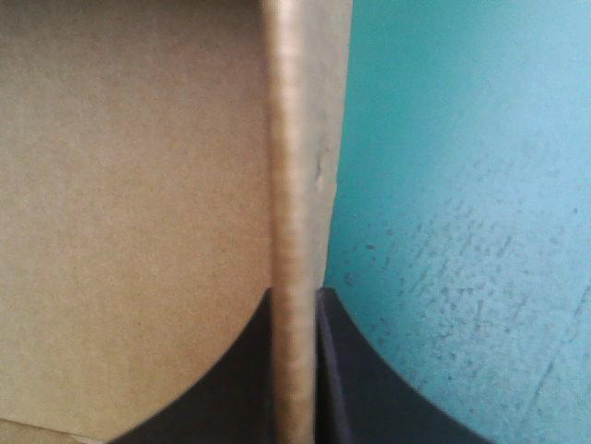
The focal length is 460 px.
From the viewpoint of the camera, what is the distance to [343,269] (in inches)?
11.74

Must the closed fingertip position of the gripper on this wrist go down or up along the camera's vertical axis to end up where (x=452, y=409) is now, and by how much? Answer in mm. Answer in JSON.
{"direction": "down", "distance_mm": 81}

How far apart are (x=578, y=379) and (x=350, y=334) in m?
0.211

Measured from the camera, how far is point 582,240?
266 mm

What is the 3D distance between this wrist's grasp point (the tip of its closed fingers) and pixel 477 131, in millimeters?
239

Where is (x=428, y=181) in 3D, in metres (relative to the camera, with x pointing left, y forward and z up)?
(-0.090, 0.308, 0.013)

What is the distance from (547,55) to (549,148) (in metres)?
0.072

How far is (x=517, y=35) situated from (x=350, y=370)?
1.062 feet

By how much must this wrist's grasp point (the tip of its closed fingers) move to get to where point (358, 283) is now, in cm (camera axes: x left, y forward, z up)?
(-4.0, 17.0, -2.1)

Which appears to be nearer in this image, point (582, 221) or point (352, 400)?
point (352, 400)

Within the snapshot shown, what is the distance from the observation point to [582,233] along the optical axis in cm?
26.7

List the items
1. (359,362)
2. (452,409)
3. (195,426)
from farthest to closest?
(452,409), (359,362), (195,426)

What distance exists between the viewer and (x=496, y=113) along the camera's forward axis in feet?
1.025

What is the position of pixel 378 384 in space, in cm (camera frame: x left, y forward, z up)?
(-1.4, 7.6, -3.0)

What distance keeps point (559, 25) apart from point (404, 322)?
0.234 metres

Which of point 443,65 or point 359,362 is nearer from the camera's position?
point 359,362

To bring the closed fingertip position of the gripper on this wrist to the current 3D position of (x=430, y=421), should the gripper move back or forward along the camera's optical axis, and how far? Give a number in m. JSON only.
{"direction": "back", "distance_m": 0.057}

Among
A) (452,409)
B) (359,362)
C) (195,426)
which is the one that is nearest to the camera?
(195,426)

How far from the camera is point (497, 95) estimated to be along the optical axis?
1.040 feet

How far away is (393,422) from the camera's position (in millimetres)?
65

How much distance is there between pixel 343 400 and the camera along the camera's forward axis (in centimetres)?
7.1

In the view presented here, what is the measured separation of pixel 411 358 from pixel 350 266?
0.065 m

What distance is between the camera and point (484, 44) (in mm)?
332

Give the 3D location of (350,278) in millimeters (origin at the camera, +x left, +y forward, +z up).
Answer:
(-36, 295, -51)

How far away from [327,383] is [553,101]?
296 millimetres

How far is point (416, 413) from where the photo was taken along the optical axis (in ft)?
0.221
